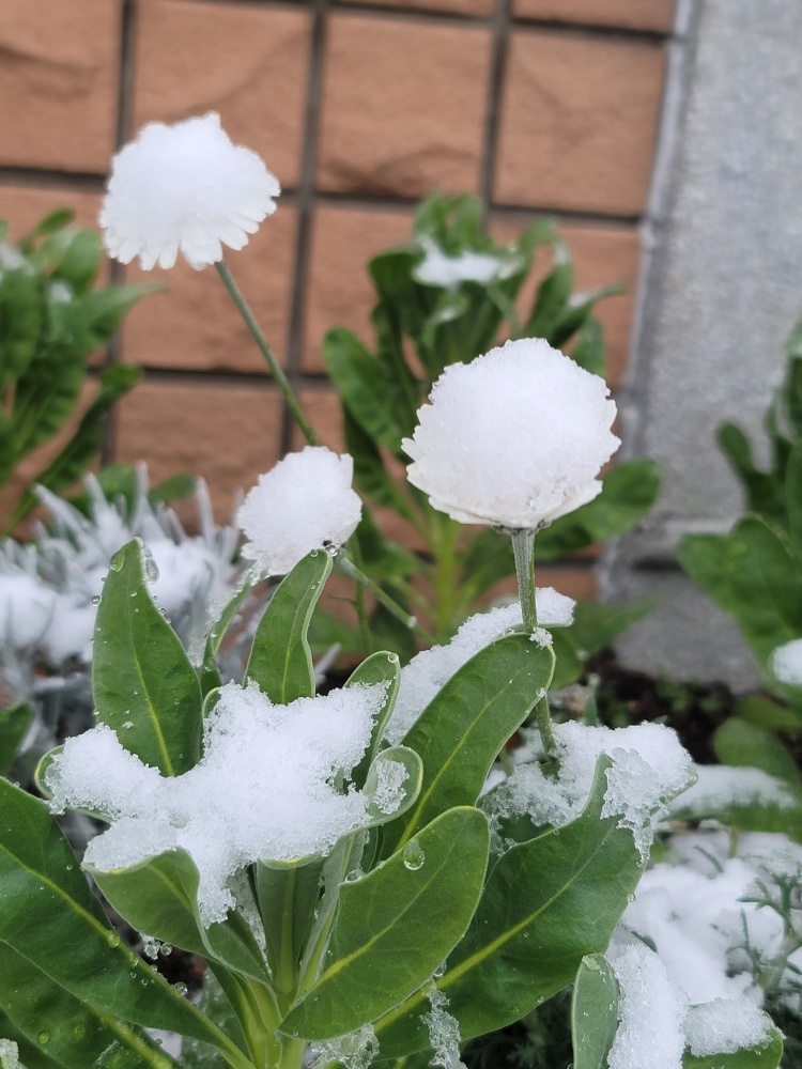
Query: Tell me if the green leaf cluster located at (409, 382) is wider than 8.1 centimeters.
Result: yes
Query: narrower than 9 centimeters, the white snow cap on flower located at (513, 436)?
Result: yes
Query: The green leaf cluster located at (409, 382): how long?
Result: The length of the green leaf cluster located at (409, 382) is about 17 centimeters.
Query: Depth estimate for the clump of snow on leaf located at (228, 786), please.
Result: From where the picture was taken, the clump of snow on leaf located at (228, 786) is about 31 centimeters away.
Query: Which is closer to the camera if you compare the green leaf located at (529, 927) and the green leaf cluster located at (409, 382)?
Result: Of the green leaf located at (529, 927) and the green leaf cluster located at (409, 382), the shallower in depth is the green leaf.
